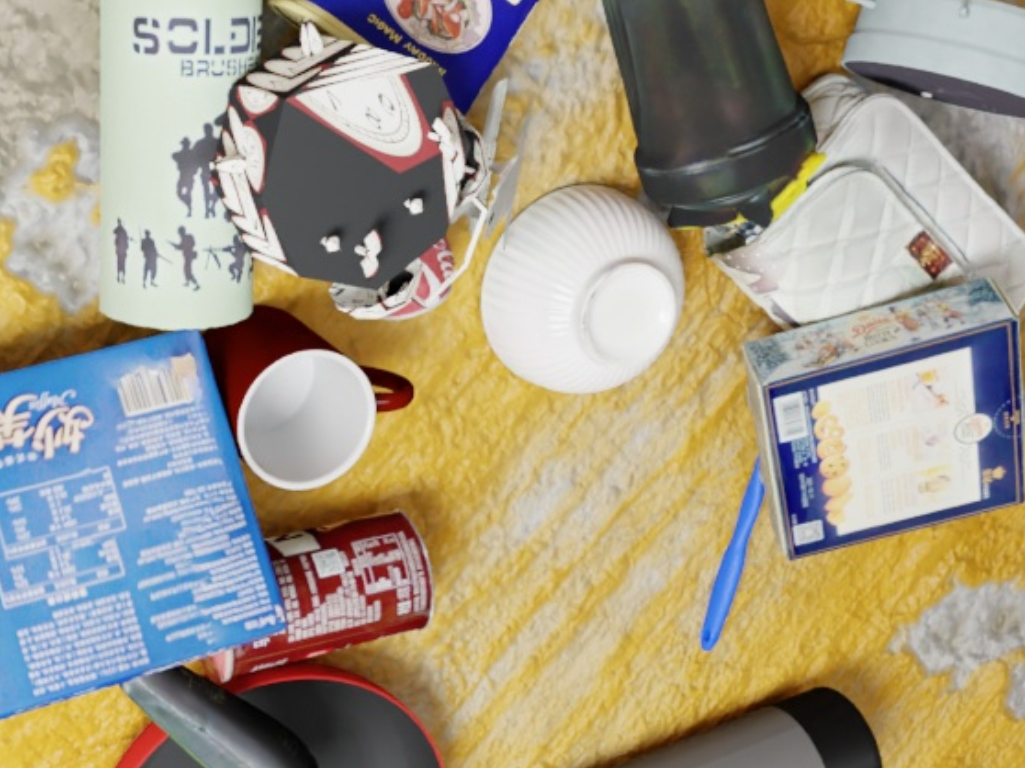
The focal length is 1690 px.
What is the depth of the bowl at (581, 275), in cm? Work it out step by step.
Endpoints: (584, 183), (584, 394)
Physical span ≈ 11.5 cm
Apparent span = 394 - 183 = 211 px
Depth = focal length · physical span / apparent span = 1690 · 11.5 / 211 = 92.1 cm
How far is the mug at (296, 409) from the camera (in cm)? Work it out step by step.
Endpoints: (204, 335), (374, 430)
Physical span ≈ 10.0 cm
Apparent span = √((374 - 204)² + (430 - 335)²) = 195 px
Depth = focal length · physical span / apparent span = 1690 · 10.0 / 195 = 86.7 cm
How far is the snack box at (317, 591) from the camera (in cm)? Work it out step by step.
Endpoints: (204, 661), (433, 596)
Physical span ≈ 12.8 cm
Apparent span = √((433 - 204)² + (661 - 596)²) = 238 px
Depth = focal length · physical span / apparent span = 1690 · 12.8 / 238 = 90.9 cm
